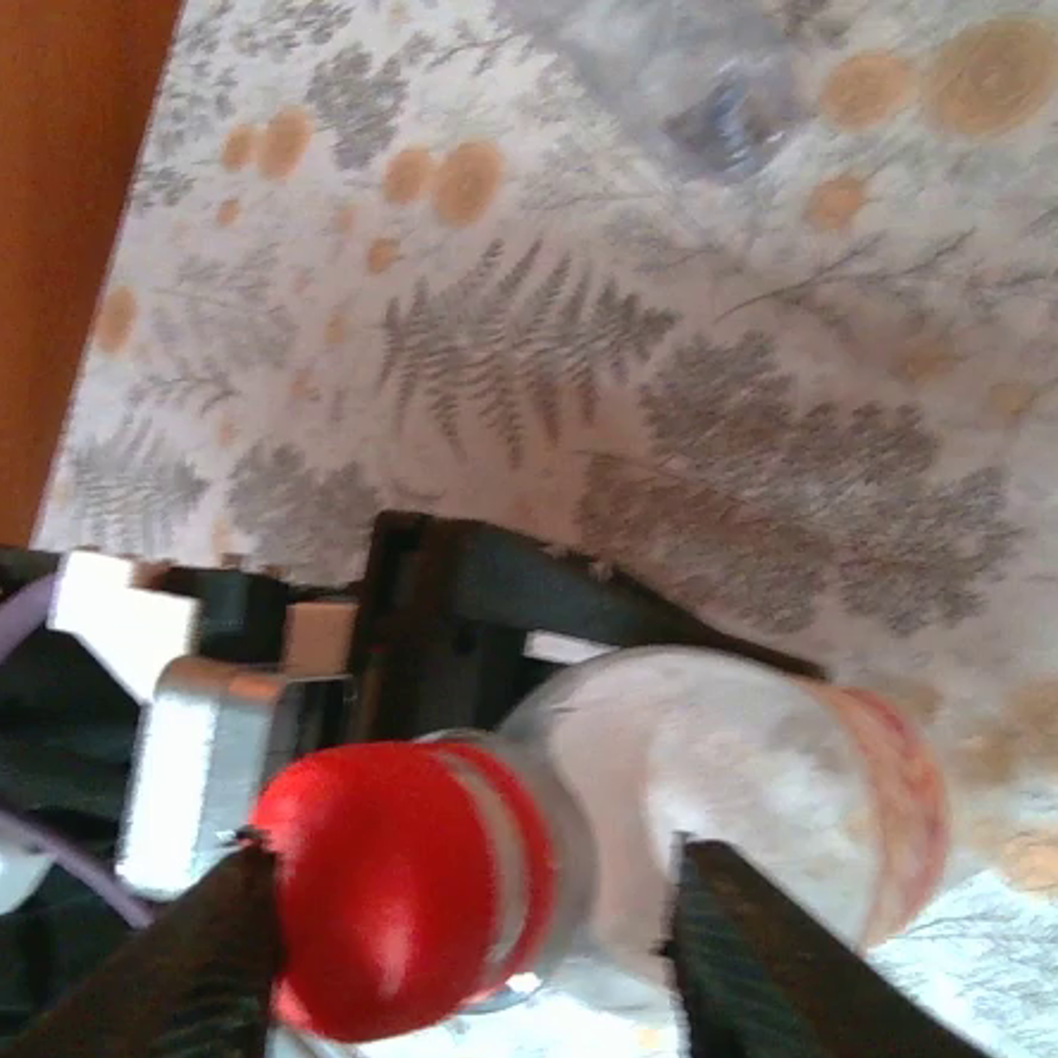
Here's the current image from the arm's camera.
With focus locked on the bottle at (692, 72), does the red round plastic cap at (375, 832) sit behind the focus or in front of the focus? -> in front of the focus
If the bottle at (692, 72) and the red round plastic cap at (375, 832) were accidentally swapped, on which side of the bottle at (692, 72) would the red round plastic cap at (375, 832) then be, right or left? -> right
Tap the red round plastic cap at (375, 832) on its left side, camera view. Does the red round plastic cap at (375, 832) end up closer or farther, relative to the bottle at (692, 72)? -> closer
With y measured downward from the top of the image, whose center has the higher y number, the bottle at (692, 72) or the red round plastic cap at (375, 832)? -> the red round plastic cap
